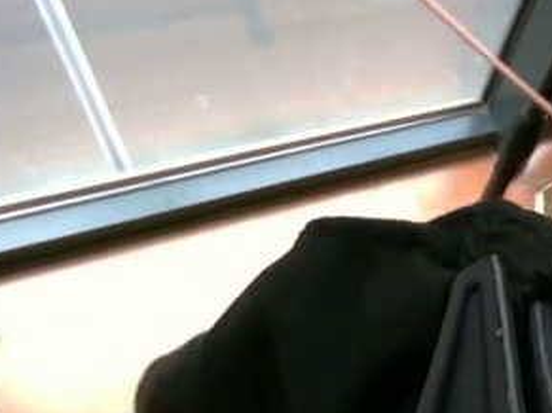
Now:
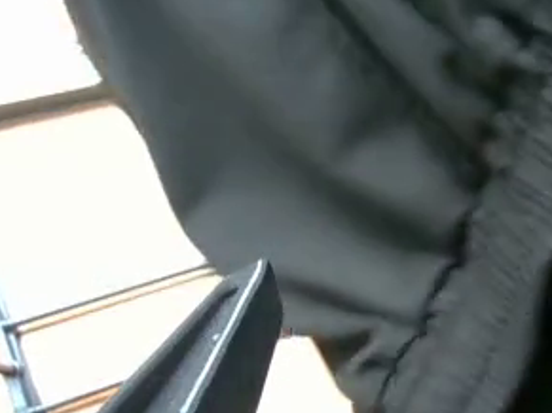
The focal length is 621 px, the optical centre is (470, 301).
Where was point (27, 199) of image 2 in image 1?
[22, 344]
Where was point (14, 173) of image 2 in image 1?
[10, 319]
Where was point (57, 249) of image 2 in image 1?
[49, 393]
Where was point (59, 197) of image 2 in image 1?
[54, 341]
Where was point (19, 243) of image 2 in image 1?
[11, 389]
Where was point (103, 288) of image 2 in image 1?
out of view
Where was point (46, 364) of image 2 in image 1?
out of view
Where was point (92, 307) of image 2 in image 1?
out of view
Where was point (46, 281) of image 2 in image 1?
out of view
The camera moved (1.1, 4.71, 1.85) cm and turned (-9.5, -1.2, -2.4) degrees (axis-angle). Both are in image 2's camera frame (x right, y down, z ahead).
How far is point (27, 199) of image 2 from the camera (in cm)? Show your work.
In image 1: (22, 344)
Lens distortion: too large to triangulate
Depth ≈ 123.3 cm
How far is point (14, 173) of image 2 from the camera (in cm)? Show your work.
In image 1: (10, 319)
Lens distortion: too large to triangulate
Depth ≈ 123.7 cm
